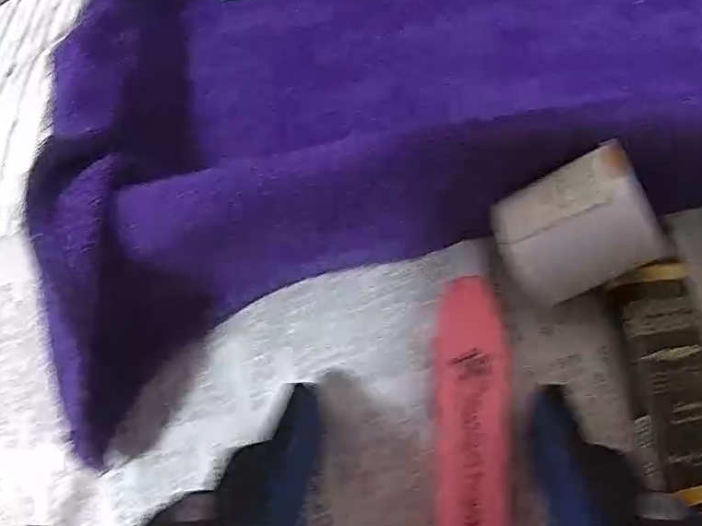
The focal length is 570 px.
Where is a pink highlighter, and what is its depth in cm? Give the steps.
Location: (474, 444)
Edge pixels: (433, 452), (514, 452)
Apparent size = 514 - 433 = 81 px
Physical size ≈ 1.7 cm
Distance = focal length · physical size / apparent size = 570 · 1.7 / 81 = 12.0 cm
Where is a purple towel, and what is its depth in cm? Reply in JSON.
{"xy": [527, 56], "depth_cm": 18.3}
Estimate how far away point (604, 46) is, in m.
0.188
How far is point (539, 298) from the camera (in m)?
0.128
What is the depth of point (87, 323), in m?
0.098
